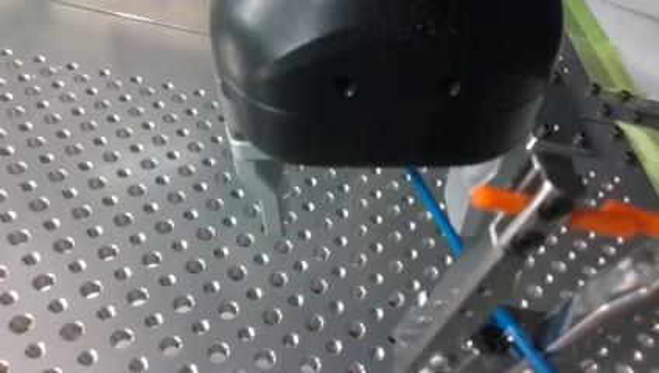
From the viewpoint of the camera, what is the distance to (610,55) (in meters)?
0.48

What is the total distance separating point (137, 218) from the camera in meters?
0.24

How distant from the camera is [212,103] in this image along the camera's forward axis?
306 millimetres

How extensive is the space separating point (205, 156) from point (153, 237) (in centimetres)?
6.2

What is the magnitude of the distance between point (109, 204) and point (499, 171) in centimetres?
19.5

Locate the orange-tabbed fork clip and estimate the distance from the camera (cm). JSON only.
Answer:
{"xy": [544, 210], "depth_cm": 6.0}

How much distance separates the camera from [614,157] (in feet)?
1.19

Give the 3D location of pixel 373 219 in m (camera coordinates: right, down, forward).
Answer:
(0.022, 0.011, 0.272)

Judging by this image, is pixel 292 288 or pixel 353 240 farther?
pixel 353 240

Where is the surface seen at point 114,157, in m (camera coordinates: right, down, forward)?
(-0.122, -0.024, 0.262)

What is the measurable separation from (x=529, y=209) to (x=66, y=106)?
0.29 metres

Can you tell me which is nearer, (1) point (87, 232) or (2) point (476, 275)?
(2) point (476, 275)

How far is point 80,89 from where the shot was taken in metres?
0.29

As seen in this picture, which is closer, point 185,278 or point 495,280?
point 495,280

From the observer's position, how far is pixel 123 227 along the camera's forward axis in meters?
0.23

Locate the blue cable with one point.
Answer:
[434, 213]

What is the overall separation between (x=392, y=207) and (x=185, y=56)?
18.0 cm

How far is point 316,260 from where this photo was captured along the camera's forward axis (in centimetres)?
24.4

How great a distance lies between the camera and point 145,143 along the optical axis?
27.1 centimetres
